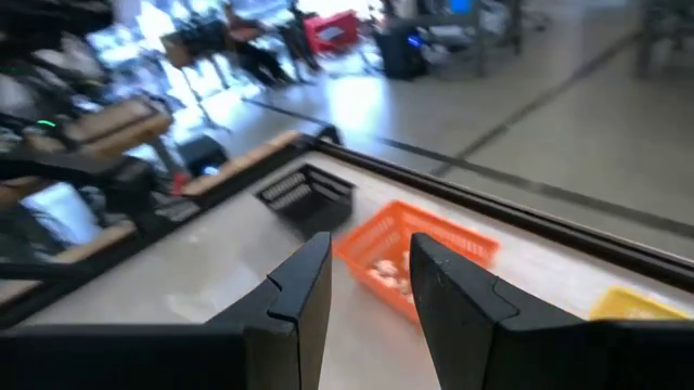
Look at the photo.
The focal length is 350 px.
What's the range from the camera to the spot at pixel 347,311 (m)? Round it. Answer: 0.40
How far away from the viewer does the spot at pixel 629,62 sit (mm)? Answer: 2643
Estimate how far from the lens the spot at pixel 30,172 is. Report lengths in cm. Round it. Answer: 63
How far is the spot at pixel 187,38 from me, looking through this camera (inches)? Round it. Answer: 152
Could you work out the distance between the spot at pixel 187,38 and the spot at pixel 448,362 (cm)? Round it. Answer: 452
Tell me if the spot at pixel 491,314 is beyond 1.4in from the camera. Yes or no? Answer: yes
